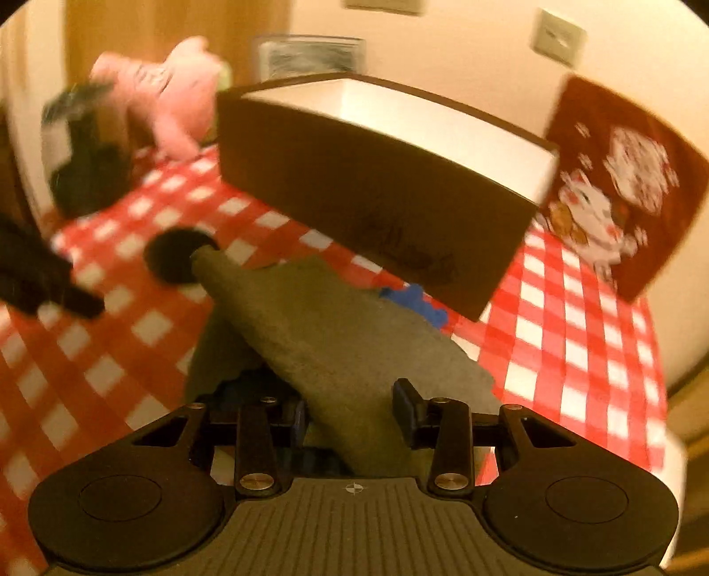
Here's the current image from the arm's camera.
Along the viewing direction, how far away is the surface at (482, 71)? The surface at (482, 71) lies at roughly 459 mm from the camera.
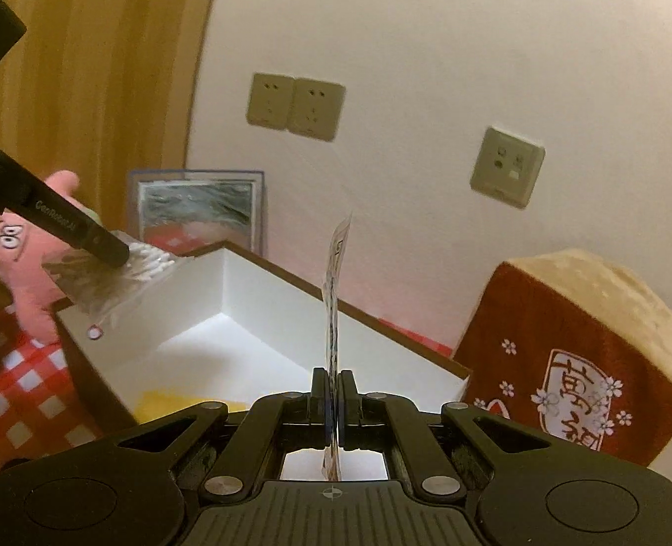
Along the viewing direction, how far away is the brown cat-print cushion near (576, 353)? The brown cat-print cushion near (576, 353) lies at roughly 252 mm from the camera.
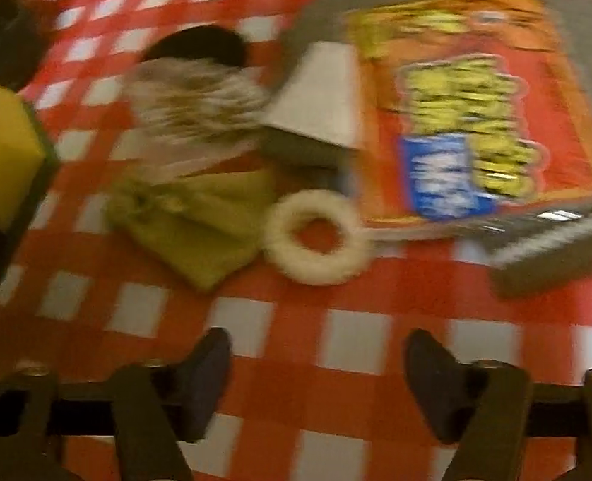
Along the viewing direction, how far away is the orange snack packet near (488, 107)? The orange snack packet near (488, 107) lies at roughly 207 mm from the camera.
